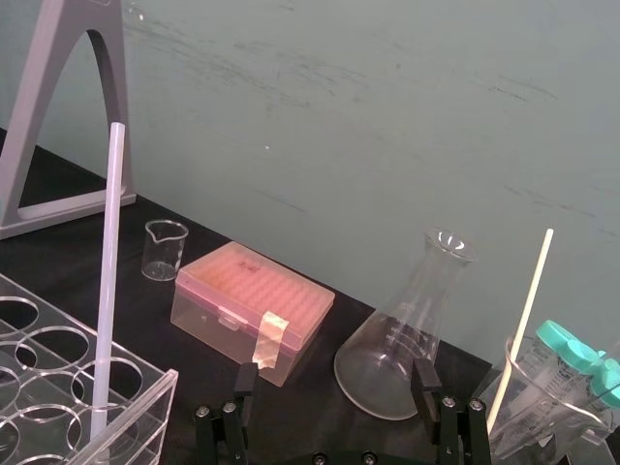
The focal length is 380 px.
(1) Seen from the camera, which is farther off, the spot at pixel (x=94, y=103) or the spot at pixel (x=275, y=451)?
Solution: the spot at pixel (x=94, y=103)
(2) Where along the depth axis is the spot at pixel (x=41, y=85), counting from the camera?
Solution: 32.1 cm
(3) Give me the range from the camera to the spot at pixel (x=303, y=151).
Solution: 69.5 cm
